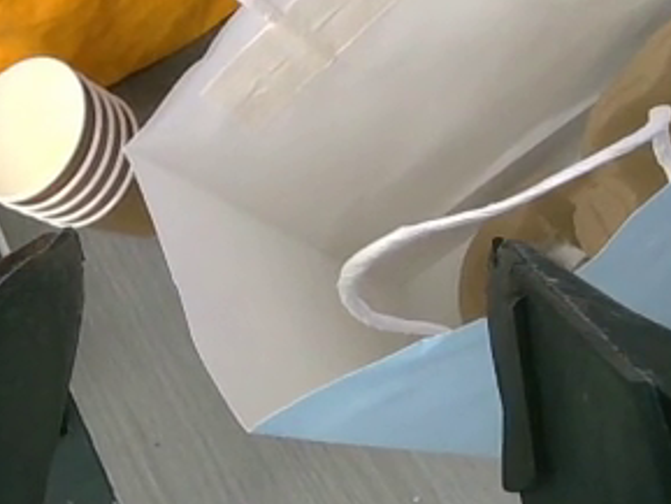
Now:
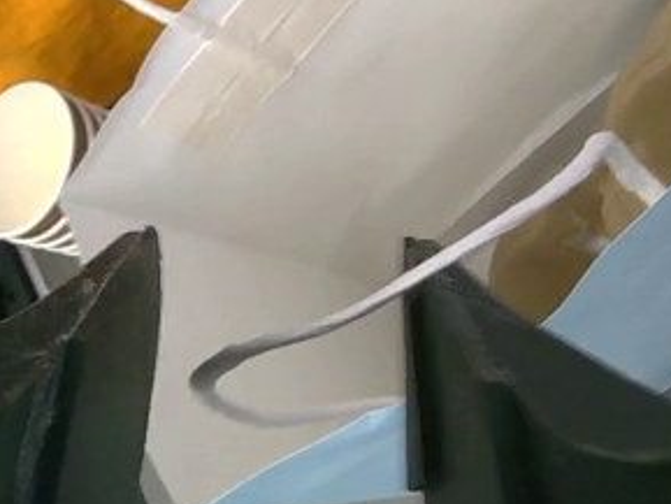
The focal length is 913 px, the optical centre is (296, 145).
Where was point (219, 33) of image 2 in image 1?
[281, 18]
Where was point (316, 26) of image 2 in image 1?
[360, 22]
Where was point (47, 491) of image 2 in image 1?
on the gripper
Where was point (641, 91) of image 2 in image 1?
[618, 114]
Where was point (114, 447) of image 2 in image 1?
on the gripper
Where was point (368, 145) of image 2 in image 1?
[379, 137]
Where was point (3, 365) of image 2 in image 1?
on the gripper
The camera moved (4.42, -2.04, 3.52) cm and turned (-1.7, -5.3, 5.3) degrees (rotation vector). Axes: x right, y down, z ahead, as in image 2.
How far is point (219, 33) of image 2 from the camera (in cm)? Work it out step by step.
In image 1: (281, 18)
Lens distortion: small
Corrected for the turn = (281, 18) rotated by (1.7, 5.3, -5.3) degrees = (353, -12)
Shift in x = 353 - 219 = 134 px
Pixels from centre = 353 - 296 = 57 px
Depth = (focal length · move right - pixels from centre · move ahead) / shift = (913 · 4.42 - 57 · 3.52) / 134 = (4035.46 - 200.64) / 134 = 3834.82 / 134 = 28.6 cm
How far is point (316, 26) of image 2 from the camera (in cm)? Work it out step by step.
In image 1: (360, 22)
Lens distortion: small
Corrected for the turn = (360, 22) rotated by (1.7, 5.3, -5.3) degrees = (433, -17)
Shift in x = 433 - 316 = 117 px
Pixels from centre = 433 - 296 = 137 px
Depth = (focal length · move right - pixels from centre · move ahead) / shift = (913 · 4.42 - 137 · 3.52) / 117 = (4035.46 - 482.24) / 117 = 3553.22 / 117 = 30.4 cm
